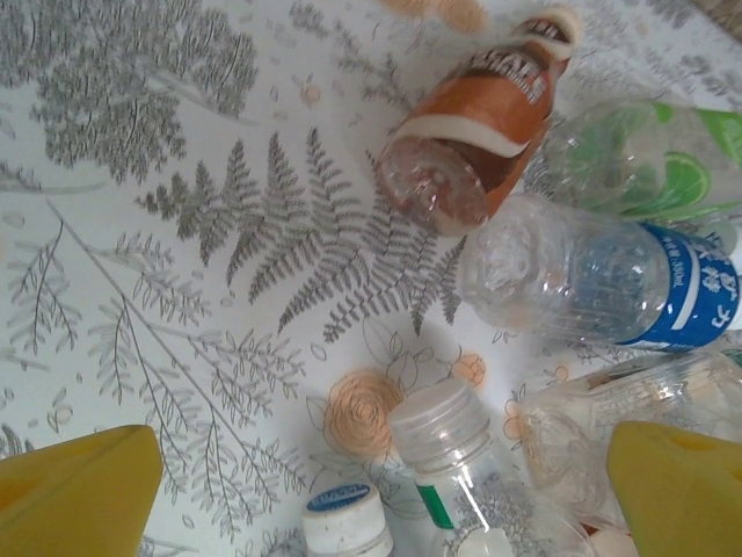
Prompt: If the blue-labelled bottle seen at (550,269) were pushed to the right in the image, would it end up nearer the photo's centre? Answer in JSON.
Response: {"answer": "no"}

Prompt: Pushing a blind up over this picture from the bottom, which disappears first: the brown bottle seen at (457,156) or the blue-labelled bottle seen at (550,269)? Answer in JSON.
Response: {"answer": "the blue-labelled bottle"}

